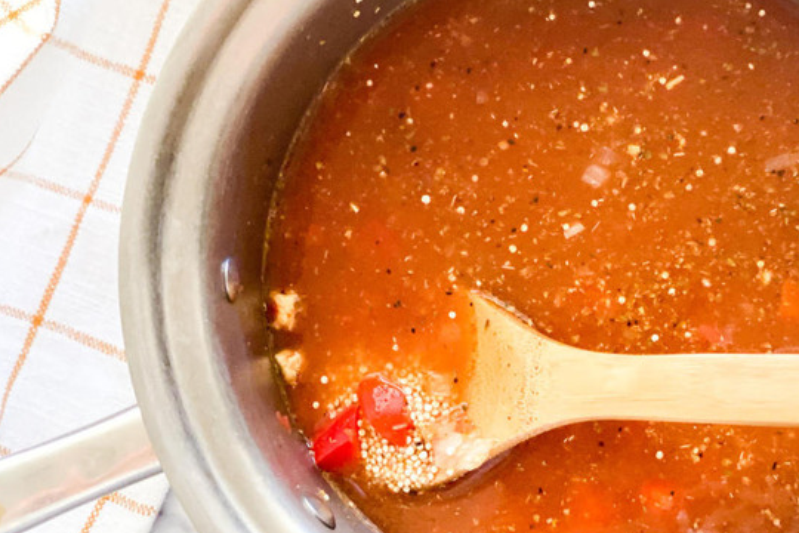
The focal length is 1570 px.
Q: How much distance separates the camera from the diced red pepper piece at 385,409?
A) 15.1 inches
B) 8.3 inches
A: A
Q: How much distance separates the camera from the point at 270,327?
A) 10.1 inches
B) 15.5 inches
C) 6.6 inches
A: B
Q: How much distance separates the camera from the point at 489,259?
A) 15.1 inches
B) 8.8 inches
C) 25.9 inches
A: A
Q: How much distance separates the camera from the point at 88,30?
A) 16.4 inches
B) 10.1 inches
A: A
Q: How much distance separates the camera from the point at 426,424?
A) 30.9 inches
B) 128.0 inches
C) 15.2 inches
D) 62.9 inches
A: C
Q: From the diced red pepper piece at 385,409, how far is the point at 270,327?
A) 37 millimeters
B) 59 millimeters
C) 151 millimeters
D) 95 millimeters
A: A
